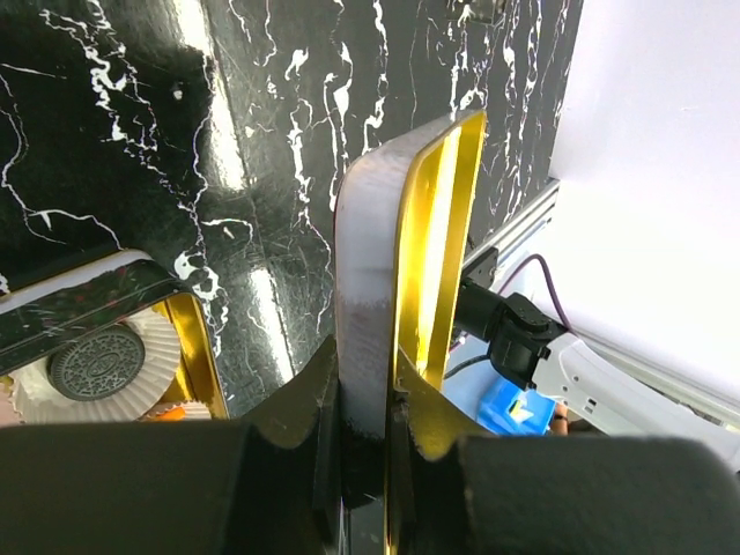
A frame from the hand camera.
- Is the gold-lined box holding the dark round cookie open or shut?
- The box is open, with the cookie showing inside.
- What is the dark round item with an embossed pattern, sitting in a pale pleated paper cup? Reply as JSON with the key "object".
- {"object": "cookie"}
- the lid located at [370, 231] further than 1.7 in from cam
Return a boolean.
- True
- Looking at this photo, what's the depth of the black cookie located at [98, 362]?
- Approx. 9.5 in
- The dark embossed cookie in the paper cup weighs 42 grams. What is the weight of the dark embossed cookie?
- 42 grams
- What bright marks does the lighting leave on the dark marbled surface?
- Bright white streaks of glare
